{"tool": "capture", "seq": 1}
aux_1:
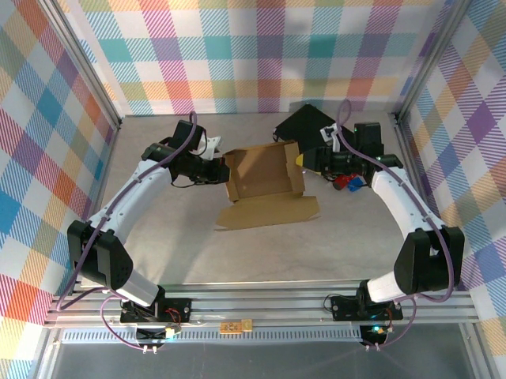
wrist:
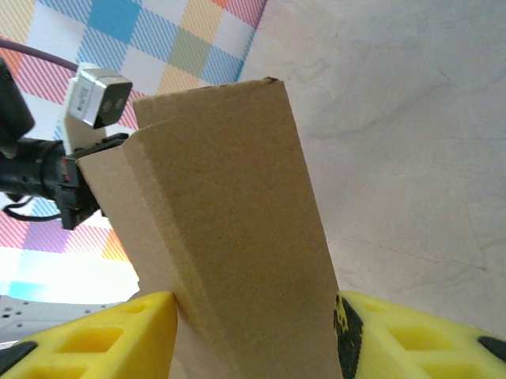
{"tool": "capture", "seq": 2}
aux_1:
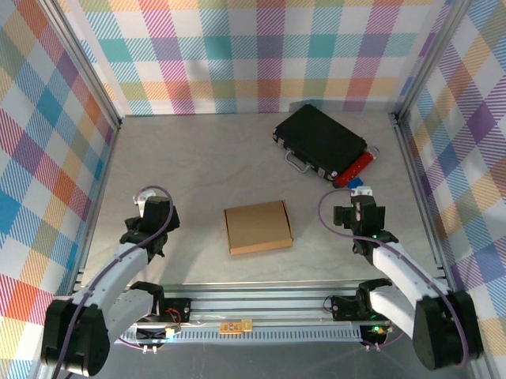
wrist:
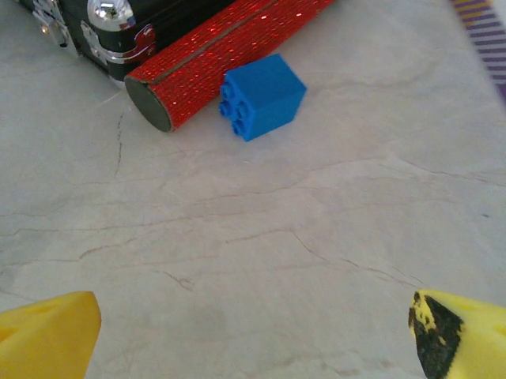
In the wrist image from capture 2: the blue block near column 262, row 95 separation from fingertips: 5 in
